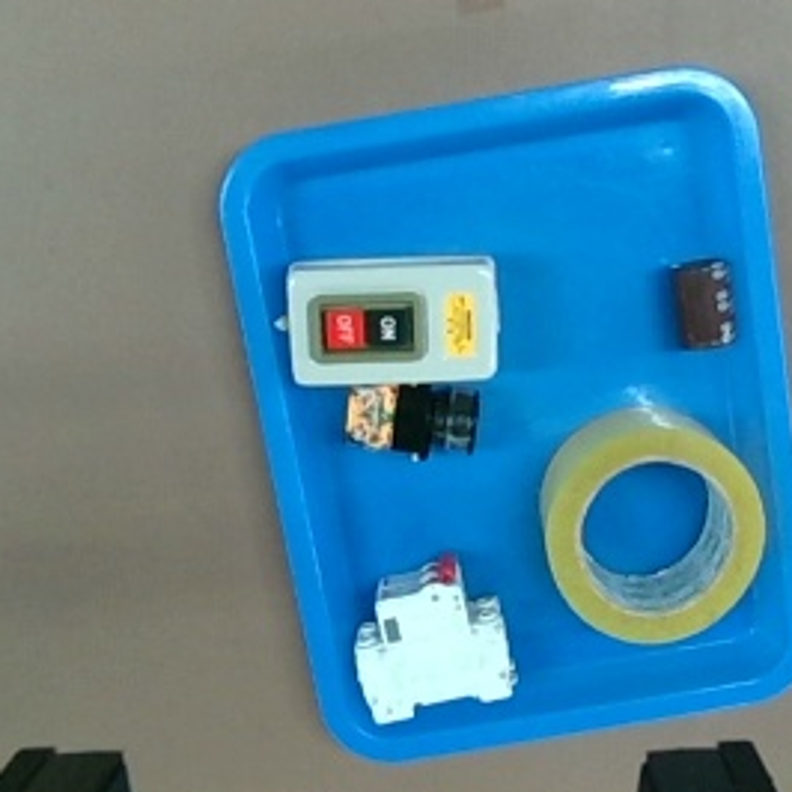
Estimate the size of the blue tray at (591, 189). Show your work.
Physical size ≈ 32.9 cm
Opposite edges: (478, 103), (582, 732)
Apparent size = √((582 - 478)² + (732 - 103)²) = 638 px
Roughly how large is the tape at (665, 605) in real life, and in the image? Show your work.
Physical size ≈ 11.8 cm
Opposite edges: (565, 443), (732, 609)
Apparent size = √((732 - 565)² + (609 - 443)²) = 235 px
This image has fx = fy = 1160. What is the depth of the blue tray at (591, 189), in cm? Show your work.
Distance from the camera = focal length · physical size / apparent size = 1160 · 32.9 / 638 = 59.8 cm
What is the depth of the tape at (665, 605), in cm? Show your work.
Distance from the camera = focal length · physical size / apparent size = 1160 · 11.8 / 235 = 58.2 cm
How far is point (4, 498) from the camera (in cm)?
60.8
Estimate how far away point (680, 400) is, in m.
0.61
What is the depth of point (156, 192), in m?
0.58
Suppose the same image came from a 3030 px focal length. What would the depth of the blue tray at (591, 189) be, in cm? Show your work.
Distance from the camera = focal length · physical size / apparent size = 3030 · 32.9 / 638 = 156.2 cm
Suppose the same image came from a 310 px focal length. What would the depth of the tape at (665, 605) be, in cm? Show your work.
Distance from the camera = focal length · physical size / apparent size = 310 · 11.8 / 235 = 15.6 cm
